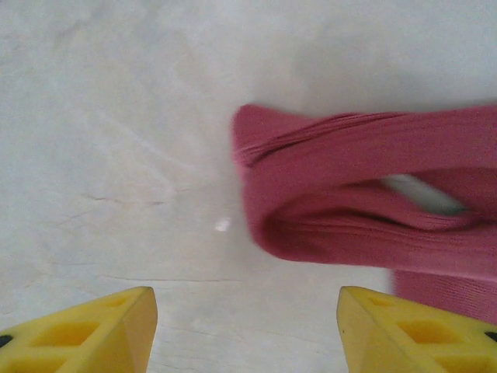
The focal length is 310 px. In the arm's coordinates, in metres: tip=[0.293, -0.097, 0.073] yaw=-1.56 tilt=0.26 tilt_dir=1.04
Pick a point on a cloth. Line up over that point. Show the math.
Cloth: at (318, 206)
Going straight down, the gripper lands at: (268, 233)
Offset right in the picture ≈ 0.020 m
Offset up in the picture ≈ 0.014 m
Picture right, in the arm's axes = (cos(yaw), sin(yaw)) = (cos(-1.56), sin(-1.56)) = (0.011, -1.000)
Picture up, in the arm's axes = (-sin(yaw), cos(yaw)) = (1.000, 0.011)
Move = offset right * picture right + offset up * picture up = 0.020 * (0.011, -1.000) + 0.014 * (1.000, 0.011) = (0.014, -0.020) m
Goal = tip + move = (0.293, -0.097) + (0.014, -0.020) = (0.307, -0.117) m
Distance to move = sqrt(0.014^2 + (-0.020)^2) = 0.024 m
Lined up before the move (within 0.02 m)? 0.024 >= 0.02, so no
